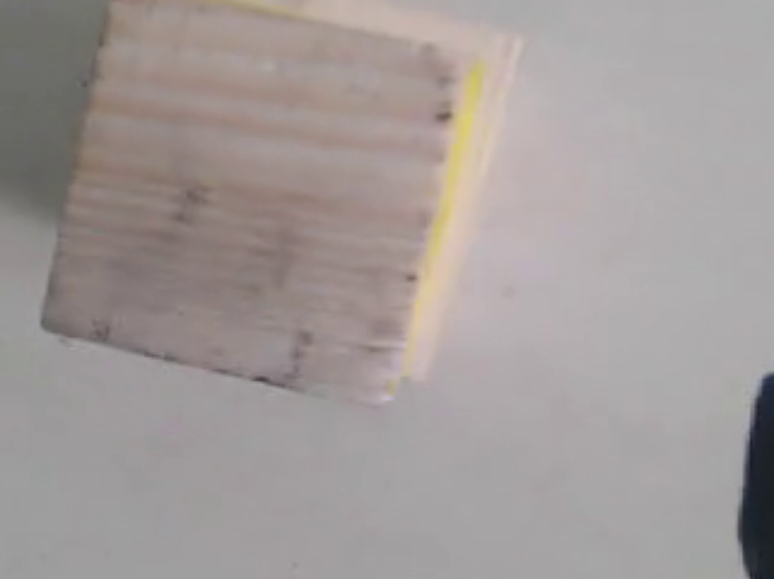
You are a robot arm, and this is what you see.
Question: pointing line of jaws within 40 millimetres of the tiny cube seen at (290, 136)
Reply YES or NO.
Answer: YES.

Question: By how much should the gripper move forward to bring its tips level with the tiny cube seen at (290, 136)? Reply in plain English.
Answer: In the pointing direction, the distance still to close between the jaws and the tiny cube seen at (290, 136) is 50 millimetres.

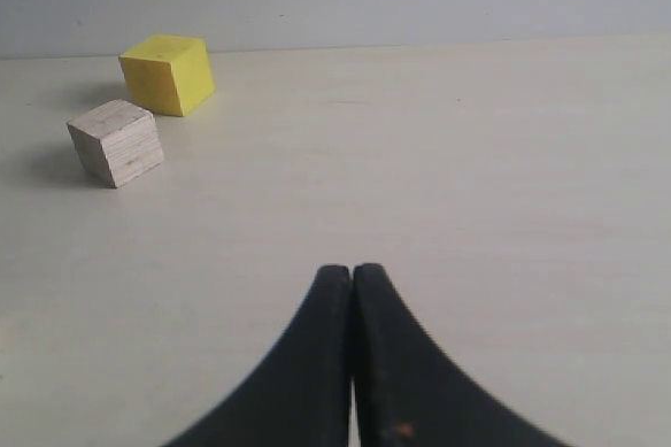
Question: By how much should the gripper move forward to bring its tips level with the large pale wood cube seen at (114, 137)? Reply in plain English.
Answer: In the pointing direction, the distance still to close between the jaws and the large pale wood cube seen at (114, 137) is 331 millimetres.

